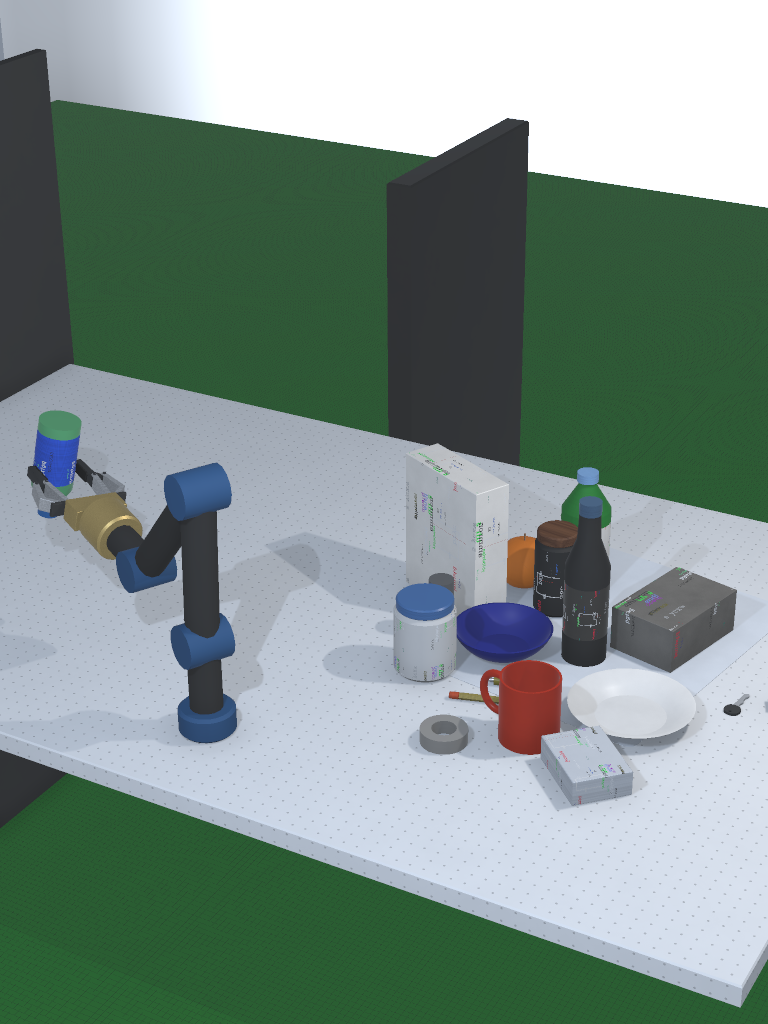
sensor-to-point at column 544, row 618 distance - 253 cm
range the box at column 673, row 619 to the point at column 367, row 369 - 316 cm
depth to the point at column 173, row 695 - 243 cm
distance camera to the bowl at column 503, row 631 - 256 cm
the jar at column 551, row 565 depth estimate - 256 cm
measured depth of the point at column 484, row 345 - 443 cm
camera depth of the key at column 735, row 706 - 239 cm
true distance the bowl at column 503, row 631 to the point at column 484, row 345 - 195 cm
